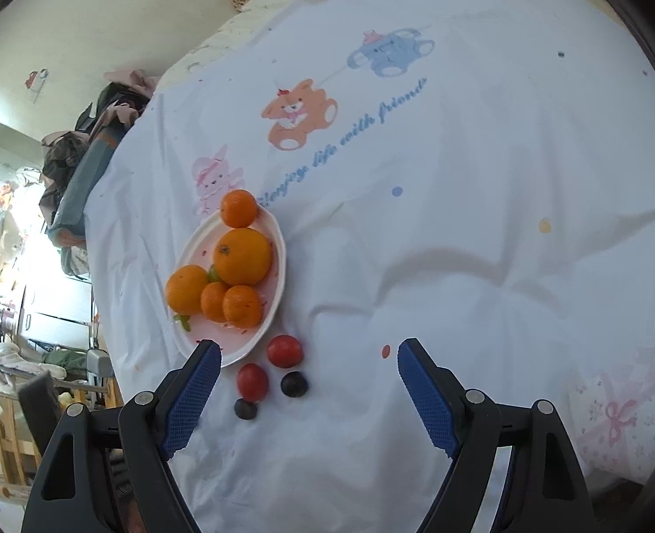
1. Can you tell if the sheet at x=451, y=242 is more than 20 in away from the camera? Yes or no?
No
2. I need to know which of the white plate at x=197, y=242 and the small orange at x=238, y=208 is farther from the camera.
white plate
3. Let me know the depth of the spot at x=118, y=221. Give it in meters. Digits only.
0.459
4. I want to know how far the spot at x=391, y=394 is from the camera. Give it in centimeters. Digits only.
18.1
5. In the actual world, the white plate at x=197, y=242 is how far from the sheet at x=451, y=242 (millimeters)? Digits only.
314
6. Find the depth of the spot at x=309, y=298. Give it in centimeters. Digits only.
24.4
